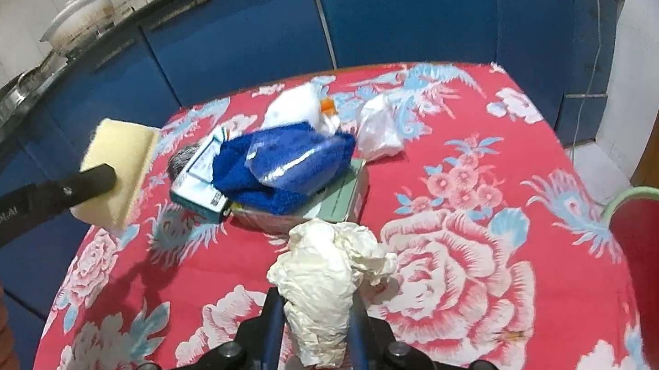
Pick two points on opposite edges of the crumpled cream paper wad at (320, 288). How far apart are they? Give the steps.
Physical span ≈ 5.5 cm
Edge pixels: (293, 336), (357, 225)
Span in the image = √((357 - 293)² + (336 - 225)²) = 128 px
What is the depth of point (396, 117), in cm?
25.6
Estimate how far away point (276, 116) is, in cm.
18.8
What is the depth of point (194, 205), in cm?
20.7
